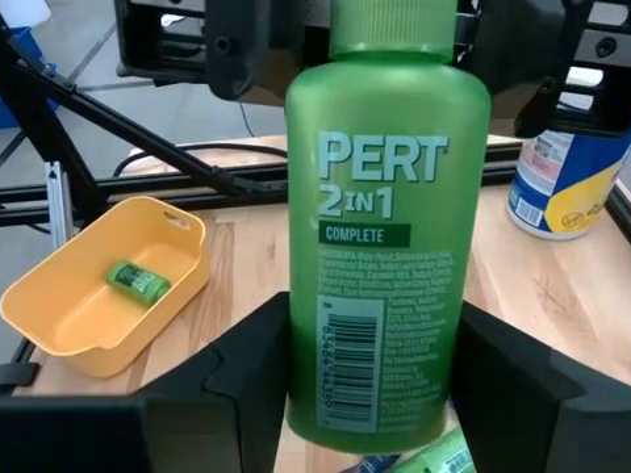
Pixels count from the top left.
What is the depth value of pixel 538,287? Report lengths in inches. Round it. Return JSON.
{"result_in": 19}
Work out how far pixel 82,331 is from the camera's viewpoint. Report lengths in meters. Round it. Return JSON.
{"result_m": 0.51}
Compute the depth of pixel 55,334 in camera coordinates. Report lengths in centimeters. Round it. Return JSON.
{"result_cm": 49}
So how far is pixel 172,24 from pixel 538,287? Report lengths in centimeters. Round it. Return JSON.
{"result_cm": 47}
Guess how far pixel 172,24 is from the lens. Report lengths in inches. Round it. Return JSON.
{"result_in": 6}
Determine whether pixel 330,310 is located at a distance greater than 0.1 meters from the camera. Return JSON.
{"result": false}
